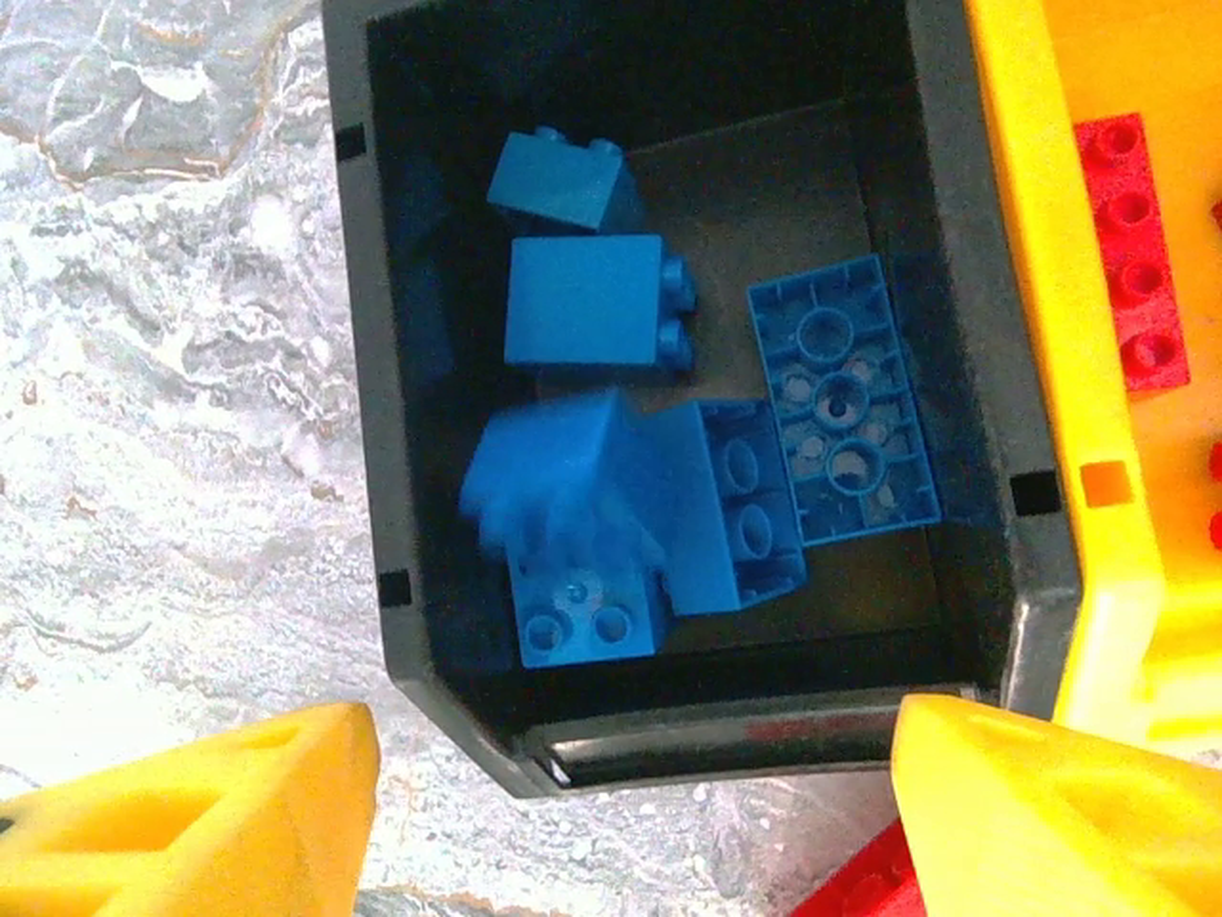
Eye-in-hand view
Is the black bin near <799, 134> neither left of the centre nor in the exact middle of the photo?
Yes.
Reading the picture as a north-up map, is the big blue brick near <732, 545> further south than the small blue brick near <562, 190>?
Yes.
